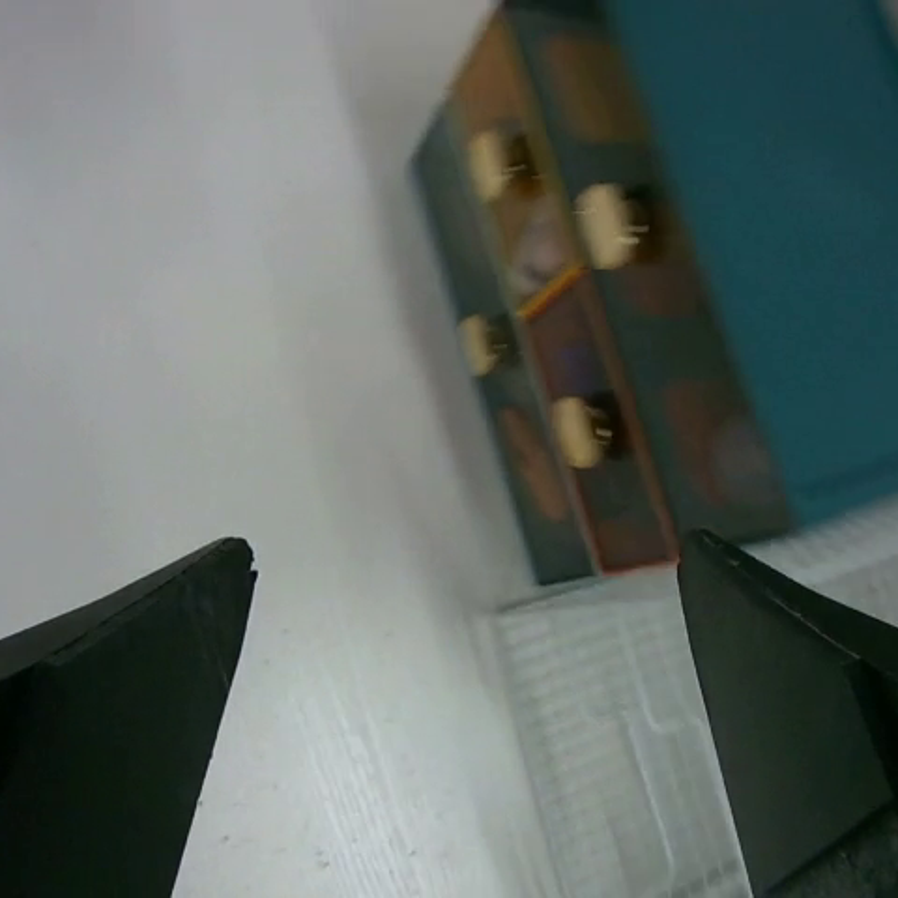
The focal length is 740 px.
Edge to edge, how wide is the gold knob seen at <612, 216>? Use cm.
I'd put it at 3.2 cm.
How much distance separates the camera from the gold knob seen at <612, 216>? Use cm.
Maybe 34.1 cm.
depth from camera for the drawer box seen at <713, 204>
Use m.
Roughly 0.331 m from the viewpoint.
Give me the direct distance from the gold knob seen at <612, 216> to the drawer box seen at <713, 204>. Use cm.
Just about 4.5 cm.
